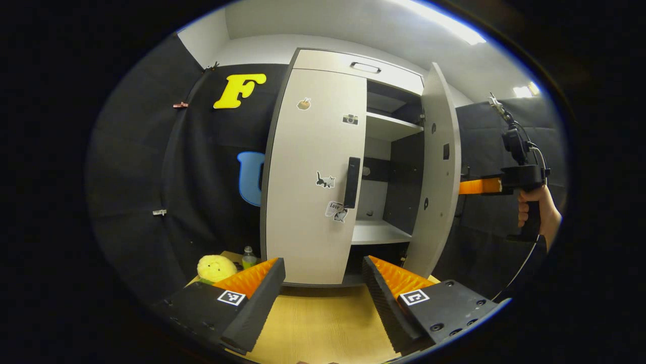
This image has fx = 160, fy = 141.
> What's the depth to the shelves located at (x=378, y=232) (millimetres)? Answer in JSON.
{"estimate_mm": 565}
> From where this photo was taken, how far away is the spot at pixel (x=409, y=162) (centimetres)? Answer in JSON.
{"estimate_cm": 57.9}
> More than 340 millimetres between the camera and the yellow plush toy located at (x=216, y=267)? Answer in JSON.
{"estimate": true}
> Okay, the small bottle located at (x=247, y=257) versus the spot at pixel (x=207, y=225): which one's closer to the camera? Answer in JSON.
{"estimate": "small bottle located at (x=247, y=257)"}
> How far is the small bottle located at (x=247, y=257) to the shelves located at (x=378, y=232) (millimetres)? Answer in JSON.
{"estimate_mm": 524}
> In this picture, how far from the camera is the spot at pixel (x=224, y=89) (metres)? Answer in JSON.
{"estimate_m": 0.684}
